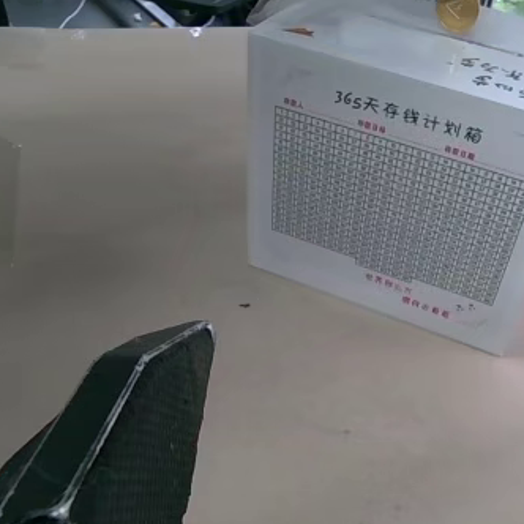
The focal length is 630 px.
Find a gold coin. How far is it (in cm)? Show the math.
Location: (458, 10)
Edge pixels: (437, 8), (479, 8)
Span in pixels = 479 - 437 = 42 px
True span ≈ 2.2 cm
Distance = focal length × true span / span in pixels = 630 × 2.2 / 42 = 33.0 cm
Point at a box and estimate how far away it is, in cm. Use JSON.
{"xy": [415, 150], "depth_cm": 30.2}
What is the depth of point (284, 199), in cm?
34.5
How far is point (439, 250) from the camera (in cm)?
32.8
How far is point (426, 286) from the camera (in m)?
0.344
